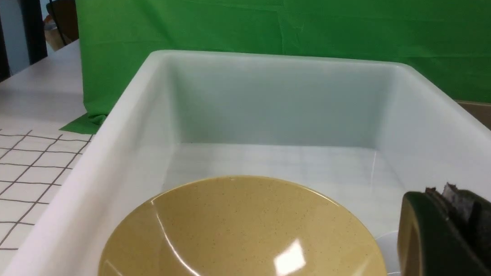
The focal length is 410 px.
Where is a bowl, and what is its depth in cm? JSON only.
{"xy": [240, 230], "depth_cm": 40.6}
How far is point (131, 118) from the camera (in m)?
0.427
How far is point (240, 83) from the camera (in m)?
0.643
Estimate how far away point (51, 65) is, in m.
0.989
